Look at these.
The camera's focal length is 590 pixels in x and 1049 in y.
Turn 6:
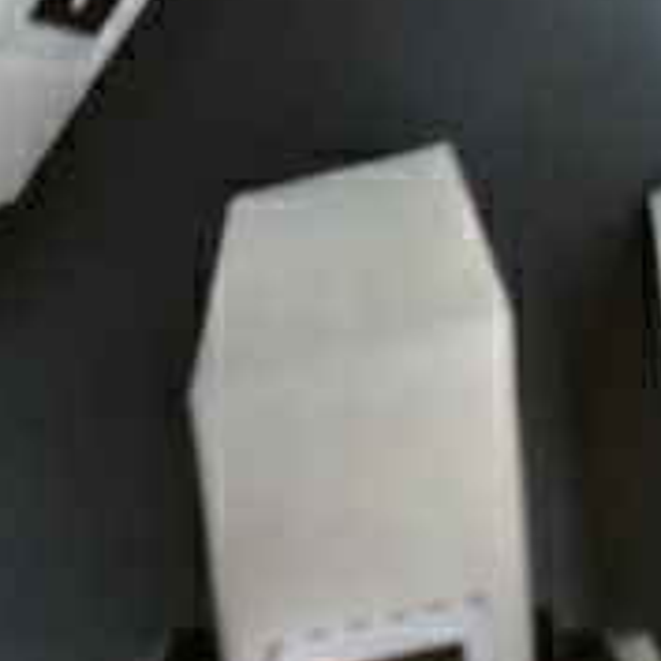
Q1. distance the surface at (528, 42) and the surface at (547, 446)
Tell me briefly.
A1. Approximately 3.8 cm.

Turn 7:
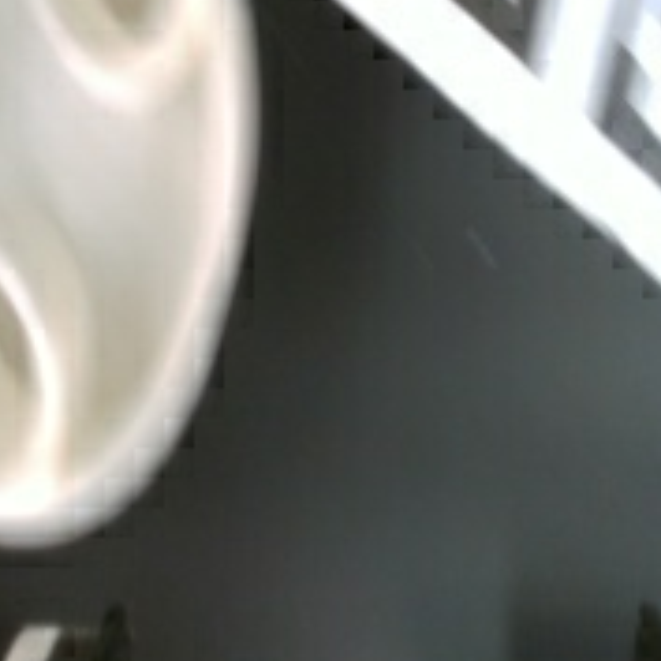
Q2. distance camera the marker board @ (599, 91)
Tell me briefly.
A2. Its depth is about 13.8 cm.

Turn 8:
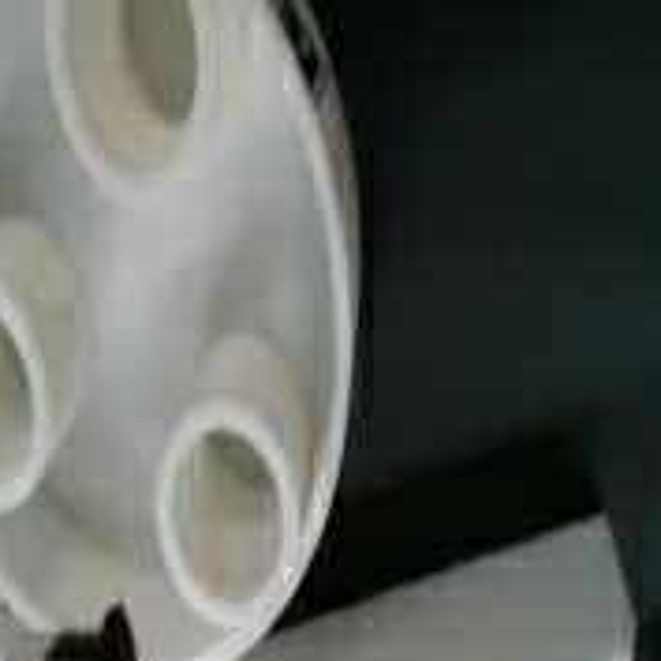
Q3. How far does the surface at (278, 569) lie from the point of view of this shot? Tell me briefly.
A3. Close to 13.5 cm.

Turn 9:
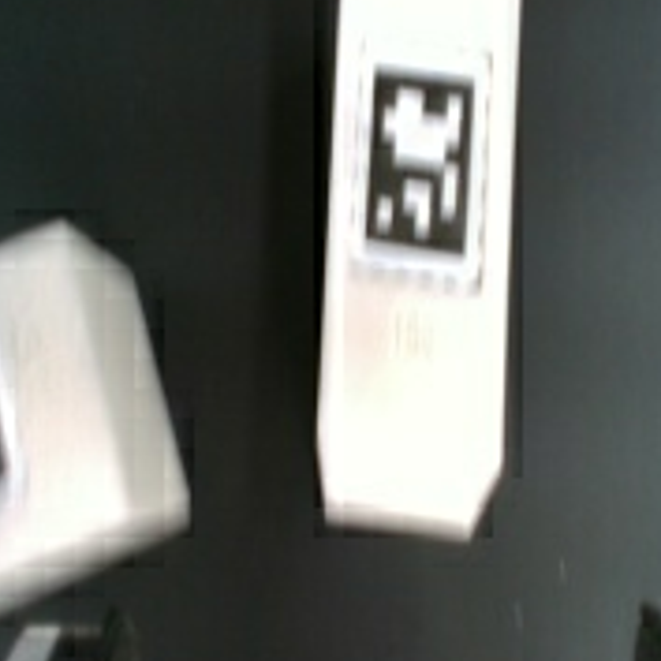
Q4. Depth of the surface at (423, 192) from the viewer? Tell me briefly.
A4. Estimated at 11.7 cm.

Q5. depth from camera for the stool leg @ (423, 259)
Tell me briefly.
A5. Around 11.6 cm.

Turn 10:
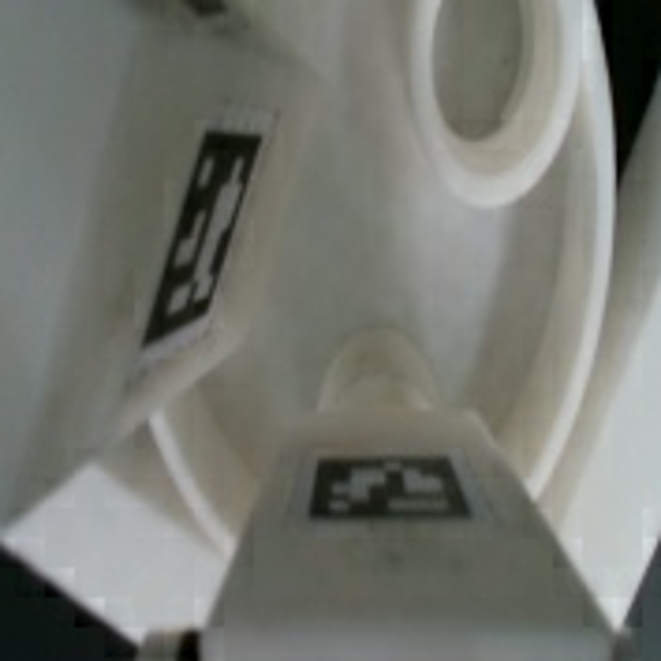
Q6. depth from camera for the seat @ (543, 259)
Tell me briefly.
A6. Looks like 13.8 cm.

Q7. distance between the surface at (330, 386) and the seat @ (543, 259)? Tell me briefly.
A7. About 5.4 cm.

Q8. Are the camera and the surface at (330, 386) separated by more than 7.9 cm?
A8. yes

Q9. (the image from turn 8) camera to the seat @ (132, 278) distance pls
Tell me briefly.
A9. I'd say 14.6 cm.

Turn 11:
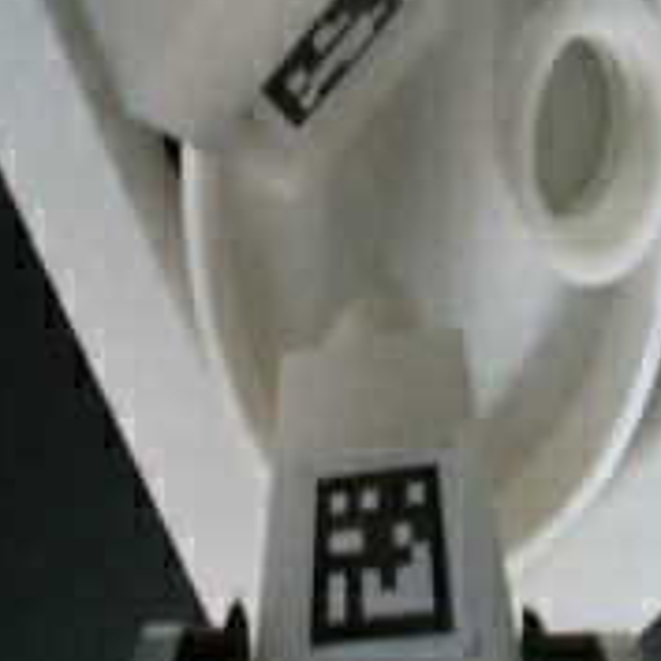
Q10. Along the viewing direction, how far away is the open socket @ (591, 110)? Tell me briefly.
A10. Maybe 13.6 cm.

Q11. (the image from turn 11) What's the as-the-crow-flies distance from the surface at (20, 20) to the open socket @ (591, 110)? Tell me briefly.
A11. Roughly 12.4 cm in a straight line.

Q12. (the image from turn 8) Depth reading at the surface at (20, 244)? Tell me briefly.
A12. Roughly 13.7 cm.

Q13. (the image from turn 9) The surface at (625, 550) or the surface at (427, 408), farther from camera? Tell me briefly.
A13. The surface at (625, 550), by depth.

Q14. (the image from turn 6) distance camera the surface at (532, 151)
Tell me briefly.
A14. Estimated at 9.6 cm.

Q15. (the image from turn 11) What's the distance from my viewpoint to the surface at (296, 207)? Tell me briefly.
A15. Roughly 14.0 cm.

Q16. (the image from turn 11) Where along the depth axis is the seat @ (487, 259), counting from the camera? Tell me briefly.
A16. I'd say 14.1 cm.

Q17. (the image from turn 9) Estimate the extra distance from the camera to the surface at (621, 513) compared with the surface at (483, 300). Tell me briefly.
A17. 2.9 cm behind.

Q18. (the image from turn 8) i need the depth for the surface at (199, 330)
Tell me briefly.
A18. Maybe 14.7 cm.

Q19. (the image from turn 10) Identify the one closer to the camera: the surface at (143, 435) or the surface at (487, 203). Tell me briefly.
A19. Looks like the surface at (487, 203).

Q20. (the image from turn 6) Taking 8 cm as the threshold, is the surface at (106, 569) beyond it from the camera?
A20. yes

